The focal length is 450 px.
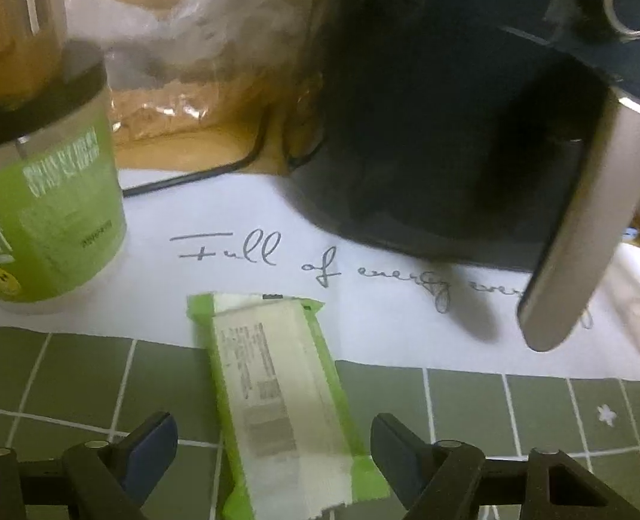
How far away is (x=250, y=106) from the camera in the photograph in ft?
1.186

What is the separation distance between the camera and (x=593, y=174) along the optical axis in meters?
0.156

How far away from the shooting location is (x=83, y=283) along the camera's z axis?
0.209 metres

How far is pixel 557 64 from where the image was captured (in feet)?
0.540

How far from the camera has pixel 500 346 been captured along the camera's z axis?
238 mm

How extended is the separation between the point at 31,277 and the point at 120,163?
139 mm

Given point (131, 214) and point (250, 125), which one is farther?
point (250, 125)

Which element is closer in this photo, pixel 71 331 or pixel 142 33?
pixel 71 331

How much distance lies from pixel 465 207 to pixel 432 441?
12.2 cm

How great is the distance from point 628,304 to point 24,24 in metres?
0.404

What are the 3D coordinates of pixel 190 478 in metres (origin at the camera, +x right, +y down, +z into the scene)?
(-0.051, 0.087, 0.158)

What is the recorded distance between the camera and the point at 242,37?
1.204ft

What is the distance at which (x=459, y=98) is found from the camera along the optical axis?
0.191 meters

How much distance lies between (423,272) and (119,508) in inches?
9.01

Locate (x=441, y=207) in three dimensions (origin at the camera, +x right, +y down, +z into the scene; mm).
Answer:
(66, -29, 236)

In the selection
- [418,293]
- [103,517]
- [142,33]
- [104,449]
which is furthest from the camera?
[142,33]

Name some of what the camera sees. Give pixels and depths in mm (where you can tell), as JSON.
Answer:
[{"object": "green grid tablecloth", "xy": [577, 447]}, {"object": "green wet-wipe pack", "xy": [284, 406], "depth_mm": 170}]

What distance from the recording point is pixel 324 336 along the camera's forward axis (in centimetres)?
22.2
